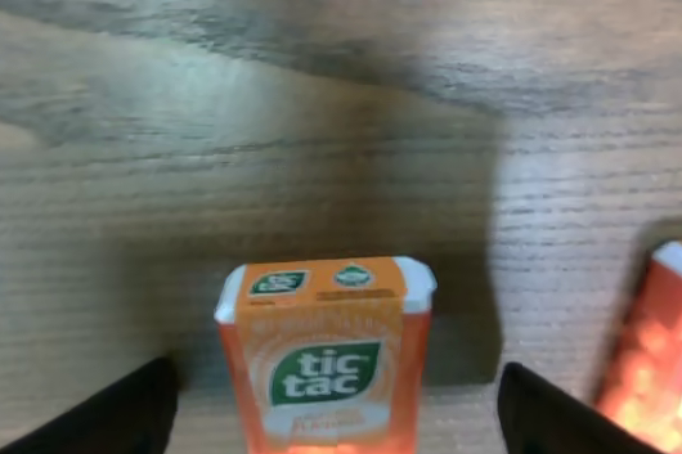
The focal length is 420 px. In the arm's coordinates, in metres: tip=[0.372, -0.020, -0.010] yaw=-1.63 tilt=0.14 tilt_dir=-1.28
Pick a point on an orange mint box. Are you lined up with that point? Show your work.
Orange mint box: pixel (326, 367)
Spot straight below the gripper: (329, 386)
Offset right in the image ≈ -0.002 m
Offset up in the image ≈ 0.020 m
Image right, in the arm's axes = (cos(yaw), sin(yaw)) = (cos(-1.63), sin(-1.63)) = (-0.059, -0.998)
Image up, in the arm's axes = (-sin(yaw), cos(yaw)) = (0.998, -0.059)
Move = offset right × image right + offset up × image up = -0.002 × (-0.059, -0.998) + 0.020 × (0.998, -0.059) = (0.020, 0.001) m
Target = tip + move = (0.372, -0.020) + (0.020, 0.001) = (0.392, -0.019) m
Length of the move = √(0.020² + 0.001²) = 0.02002 m
Lined up (within 0.02 m)? 0.02002 ≥ 0.02, so no
